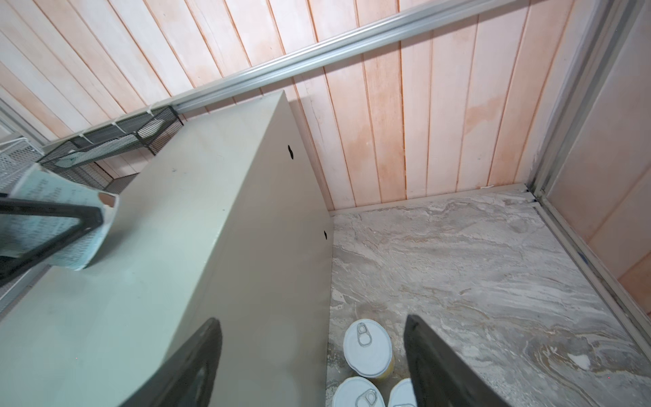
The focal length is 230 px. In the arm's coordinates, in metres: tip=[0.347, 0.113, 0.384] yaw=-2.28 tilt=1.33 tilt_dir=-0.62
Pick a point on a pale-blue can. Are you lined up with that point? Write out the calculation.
Pale-blue can: pixel (59, 218)
Where the gripper would land, going straight down: below the picture
Gap right in the picture ≈ -0.219 m
Gap up in the picture ≈ 0.103 m
Picture right, in the arm's axes = (cos(yaw), sin(yaw)) = (cos(-2.28), sin(-2.28)) = (-0.651, -0.759)
Picture up, in the arm's axes = (-sin(yaw), cos(yaw)) = (0.759, -0.651)
Move = gap right * picture right + gap up * picture up = -0.219 * (-0.651, -0.759) + 0.103 * (0.759, -0.651) = (0.221, 0.099) m
Target = tip + move = (0.347, 0.113) + (0.221, 0.099) = (0.568, 0.212) m
Length of the move = sqrt(0.221^2 + 0.099^2) = 0.242 m
Lined up (within 0.02 m)? 0.242 >= 0.02, so no
